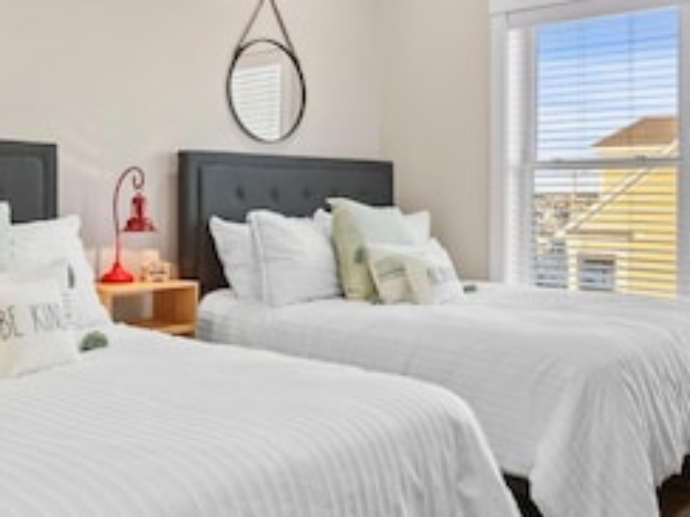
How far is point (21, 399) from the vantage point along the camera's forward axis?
1.85 meters

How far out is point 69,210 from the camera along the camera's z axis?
3369 mm

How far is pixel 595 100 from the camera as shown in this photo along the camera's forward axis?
4.04m

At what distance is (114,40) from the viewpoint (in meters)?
3.47

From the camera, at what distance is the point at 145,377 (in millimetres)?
2035

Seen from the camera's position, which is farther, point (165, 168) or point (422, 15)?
point (422, 15)

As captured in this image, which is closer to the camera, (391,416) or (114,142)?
(391,416)

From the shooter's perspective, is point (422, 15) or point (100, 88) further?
point (422, 15)

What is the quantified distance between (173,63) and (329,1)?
3.68ft

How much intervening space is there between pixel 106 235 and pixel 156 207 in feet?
0.93

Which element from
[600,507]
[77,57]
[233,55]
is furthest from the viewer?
[233,55]

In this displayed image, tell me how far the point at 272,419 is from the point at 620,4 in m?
3.03

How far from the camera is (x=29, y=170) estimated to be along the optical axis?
3.13 m

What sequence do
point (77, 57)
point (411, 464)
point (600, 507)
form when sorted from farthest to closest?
1. point (77, 57)
2. point (600, 507)
3. point (411, 464)

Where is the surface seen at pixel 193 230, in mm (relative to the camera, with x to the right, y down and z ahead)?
(-652, -135, 3718)

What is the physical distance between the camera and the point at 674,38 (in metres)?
3.75

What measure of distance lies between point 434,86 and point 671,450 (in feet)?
8.21

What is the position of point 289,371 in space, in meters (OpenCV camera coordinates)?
(-0.13, 0.27, 2.09)

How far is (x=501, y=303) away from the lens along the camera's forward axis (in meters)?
3.47

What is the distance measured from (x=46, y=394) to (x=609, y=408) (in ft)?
5.00

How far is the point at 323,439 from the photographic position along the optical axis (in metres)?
1.62

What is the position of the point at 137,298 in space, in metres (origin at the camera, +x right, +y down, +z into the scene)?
(-0.85, 0.15, 3.57)

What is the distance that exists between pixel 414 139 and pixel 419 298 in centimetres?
150
